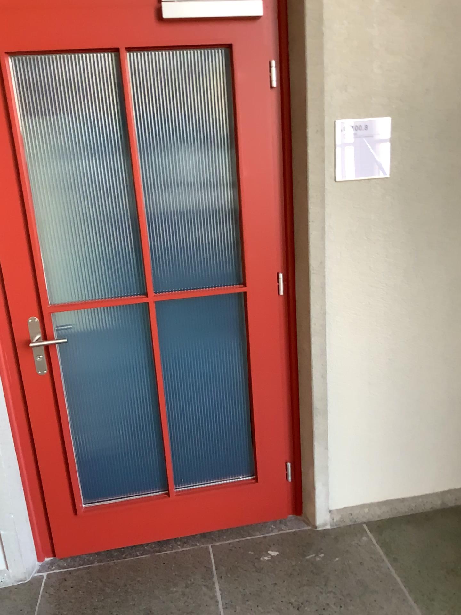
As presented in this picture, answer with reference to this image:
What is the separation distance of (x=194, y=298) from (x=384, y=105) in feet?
3.30

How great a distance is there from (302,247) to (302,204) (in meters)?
0.16

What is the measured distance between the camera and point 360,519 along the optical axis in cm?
228

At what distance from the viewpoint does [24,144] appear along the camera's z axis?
9.05ft

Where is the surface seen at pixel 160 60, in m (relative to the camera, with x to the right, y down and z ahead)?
(-0.24, -0.84, 1.78)

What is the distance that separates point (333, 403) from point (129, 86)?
1.49m

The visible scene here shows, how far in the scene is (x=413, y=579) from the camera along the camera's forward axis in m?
1.95

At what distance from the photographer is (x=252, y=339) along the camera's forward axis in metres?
2.09

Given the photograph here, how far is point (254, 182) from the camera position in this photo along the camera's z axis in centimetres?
194

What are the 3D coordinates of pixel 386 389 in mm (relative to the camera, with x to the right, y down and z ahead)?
(676, 380, 2195)

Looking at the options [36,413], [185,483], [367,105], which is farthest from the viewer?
[185,483]

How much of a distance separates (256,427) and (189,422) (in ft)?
0.97

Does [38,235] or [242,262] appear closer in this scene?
[242,262]

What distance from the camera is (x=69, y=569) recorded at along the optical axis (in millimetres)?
2133

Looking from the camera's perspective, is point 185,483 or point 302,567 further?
point 185,483

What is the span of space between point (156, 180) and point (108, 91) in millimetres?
1077

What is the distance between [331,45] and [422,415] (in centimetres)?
156

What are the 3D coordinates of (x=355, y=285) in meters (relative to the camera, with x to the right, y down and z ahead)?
(0.51, -0.06, 2.05)

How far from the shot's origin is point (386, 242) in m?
2.03

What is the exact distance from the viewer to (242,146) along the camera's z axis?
1894 mm

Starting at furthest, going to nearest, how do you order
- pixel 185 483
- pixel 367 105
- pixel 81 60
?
pixel 81 60 > pixel 185 483 > pixel 367 105

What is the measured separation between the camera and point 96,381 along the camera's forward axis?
79.3 inches

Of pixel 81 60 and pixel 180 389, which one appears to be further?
pixel 81 60
